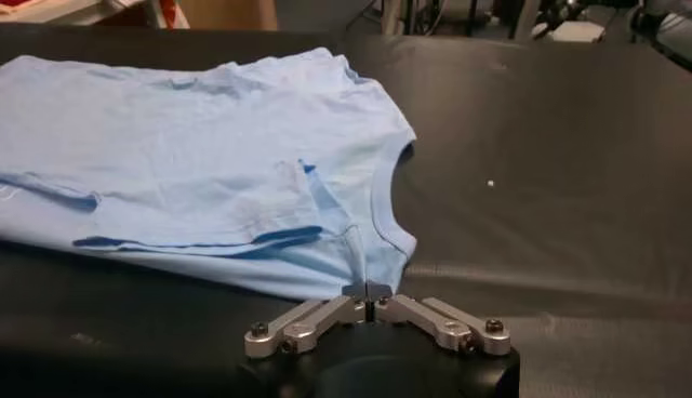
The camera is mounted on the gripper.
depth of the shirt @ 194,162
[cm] Looks like 31.8 cm.
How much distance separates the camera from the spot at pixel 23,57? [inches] Roughly 19.7 in.
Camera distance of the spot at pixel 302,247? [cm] That's 26.2 cm.
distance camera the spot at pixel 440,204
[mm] 299 mm from the camera.
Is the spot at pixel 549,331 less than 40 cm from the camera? Yes.
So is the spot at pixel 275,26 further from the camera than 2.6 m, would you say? No.
